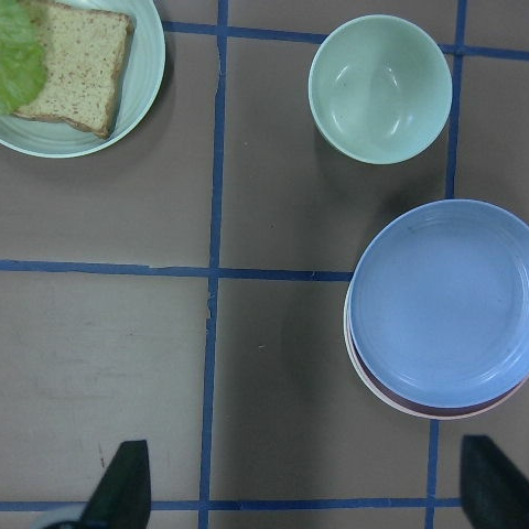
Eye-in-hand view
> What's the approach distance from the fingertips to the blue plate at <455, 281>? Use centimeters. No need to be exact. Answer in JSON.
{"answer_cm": 37}
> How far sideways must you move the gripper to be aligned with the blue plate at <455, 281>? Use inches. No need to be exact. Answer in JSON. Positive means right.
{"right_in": 7}
